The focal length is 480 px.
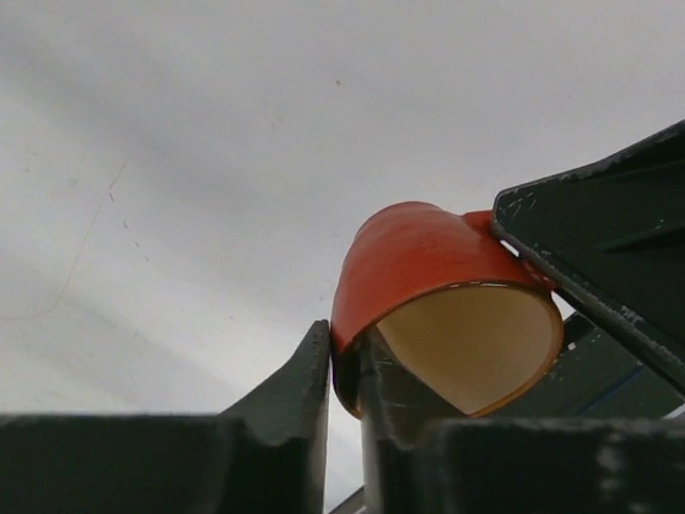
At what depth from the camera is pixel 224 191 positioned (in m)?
0.31

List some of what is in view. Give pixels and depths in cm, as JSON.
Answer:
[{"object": "mug", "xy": [415, 254], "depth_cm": 12.2}]

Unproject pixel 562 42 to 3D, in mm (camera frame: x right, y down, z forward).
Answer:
(125, -122, 272)

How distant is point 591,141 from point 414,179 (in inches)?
4.39

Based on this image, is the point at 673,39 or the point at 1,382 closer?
the point at 673,39

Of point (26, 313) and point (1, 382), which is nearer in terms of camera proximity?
point (26, 313)

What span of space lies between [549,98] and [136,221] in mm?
272

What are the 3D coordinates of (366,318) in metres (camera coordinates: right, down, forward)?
(0.006, 0.015, 0.117)

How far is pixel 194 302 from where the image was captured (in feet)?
1.15

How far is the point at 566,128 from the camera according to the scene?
29.2cm

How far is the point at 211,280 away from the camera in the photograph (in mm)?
341

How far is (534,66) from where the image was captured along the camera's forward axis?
0.911ft

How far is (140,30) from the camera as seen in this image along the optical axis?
271 millimetres

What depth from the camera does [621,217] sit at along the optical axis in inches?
4.01

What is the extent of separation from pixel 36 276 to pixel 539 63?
1.179 feet

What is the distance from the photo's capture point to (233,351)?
0.37 meters

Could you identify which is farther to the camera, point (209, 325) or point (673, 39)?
point (209, 325)

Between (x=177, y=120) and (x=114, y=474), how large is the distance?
29.0 centimetres
